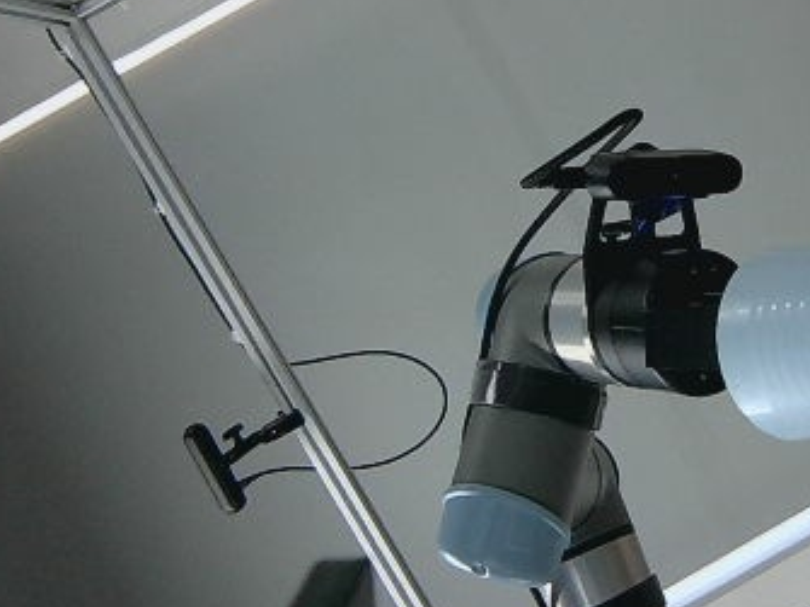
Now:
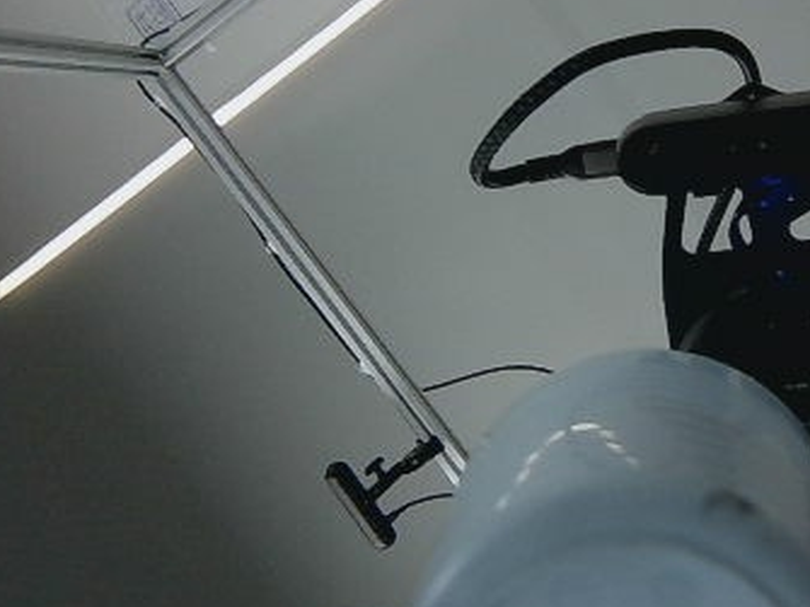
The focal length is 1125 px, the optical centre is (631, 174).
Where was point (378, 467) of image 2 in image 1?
[236, 434]
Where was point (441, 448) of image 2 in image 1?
[301, 422]
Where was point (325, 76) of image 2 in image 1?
[228, 44]
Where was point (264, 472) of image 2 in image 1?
[112, 432]
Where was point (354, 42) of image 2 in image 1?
[262, 15]
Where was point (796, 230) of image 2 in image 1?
moved
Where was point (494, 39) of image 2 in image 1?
[403, 32]
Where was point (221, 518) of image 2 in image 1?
[60, 473]
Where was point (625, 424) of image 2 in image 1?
moved
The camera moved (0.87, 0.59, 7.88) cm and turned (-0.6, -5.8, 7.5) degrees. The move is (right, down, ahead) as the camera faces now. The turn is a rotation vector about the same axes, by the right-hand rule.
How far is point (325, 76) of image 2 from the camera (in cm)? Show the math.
Match in image 1: (228, 44)
Lens distortion: small
Corrected for the turn = (228, 44) rotated by (0.6, 5.8, -7.5) degrees = (338, 81)
Disparity in x = 338 - 325 = 13 px
Pixels from centre = 338 - 631 = -293 px
Depth = (focal length * move right - pixels from centre * move ahead) / disparity = (1125 * 0.87 - (-293) * 7.88) / 13 = (978.75 - (-2308.84)) / 13 = 3287.59 / 13 = 252.9 cm
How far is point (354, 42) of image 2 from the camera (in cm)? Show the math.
Match in image 1: (262, 15)
Lens distortion: small
Corrected for the turn = (262, 15) rotated by (0.6, 5.8, -7.5) degrees = (366, 49)
Disparity in x = 366 - 354 = 12 px
Pixels from centre = 366 - 631 = -265 px
Depth = (focal length * move right - pixels from centre * move ahead) / disparity = (1125 * 0.87 - (-265) * 7.88) / 12 = (978.75 - (-2088.2)) / 12 = 3066.95 / 12 = 255.6 cm
